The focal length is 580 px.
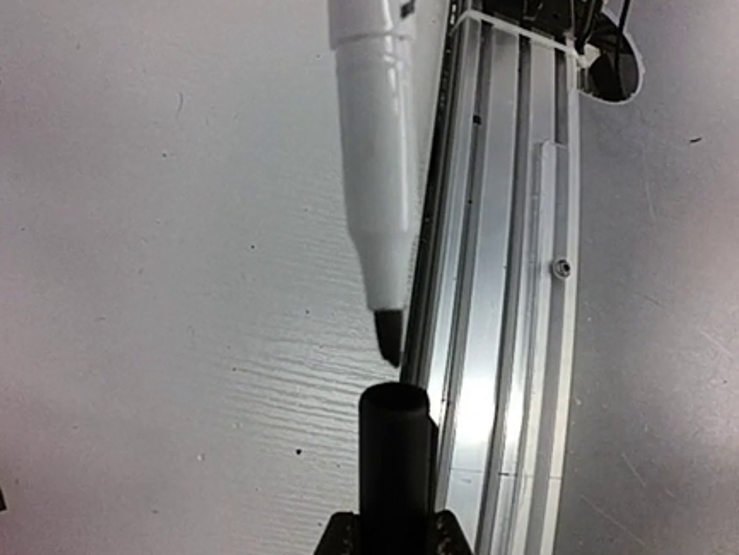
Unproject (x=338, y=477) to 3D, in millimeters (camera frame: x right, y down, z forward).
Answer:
(-16, 101, 283)

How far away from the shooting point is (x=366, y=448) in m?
0.08

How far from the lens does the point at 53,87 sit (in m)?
0.28

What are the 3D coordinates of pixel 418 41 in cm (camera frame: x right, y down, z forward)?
(3.2, -15.6, 36.4)

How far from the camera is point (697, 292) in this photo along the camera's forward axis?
0.37 meters

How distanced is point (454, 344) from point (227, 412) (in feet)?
0.41

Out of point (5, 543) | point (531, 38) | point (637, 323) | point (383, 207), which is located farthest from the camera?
point (531, 38)

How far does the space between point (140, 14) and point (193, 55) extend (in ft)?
0.15

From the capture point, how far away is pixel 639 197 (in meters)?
0.37

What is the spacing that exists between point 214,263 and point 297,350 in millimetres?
61

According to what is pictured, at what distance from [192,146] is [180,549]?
8.15 inches

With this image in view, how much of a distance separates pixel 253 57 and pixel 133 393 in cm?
20.0

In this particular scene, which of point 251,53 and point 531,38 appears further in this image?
point 531,38

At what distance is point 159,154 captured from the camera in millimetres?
293

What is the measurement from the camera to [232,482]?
0.875ft

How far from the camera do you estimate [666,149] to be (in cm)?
39.2

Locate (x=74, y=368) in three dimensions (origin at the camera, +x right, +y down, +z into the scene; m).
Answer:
(-0.143, 0.045, 0.256)

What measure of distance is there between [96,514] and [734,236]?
0.47 meters

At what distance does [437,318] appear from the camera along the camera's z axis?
0.31 m

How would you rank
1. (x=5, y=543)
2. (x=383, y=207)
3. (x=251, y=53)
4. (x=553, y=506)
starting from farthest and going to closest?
(x=251, y=53) > (x=553, y=506) > (x=5, y=543) > (x=383, y=207)

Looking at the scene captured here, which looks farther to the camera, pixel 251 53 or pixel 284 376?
pixel 251 53

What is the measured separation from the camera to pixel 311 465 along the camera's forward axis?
0.918 ft
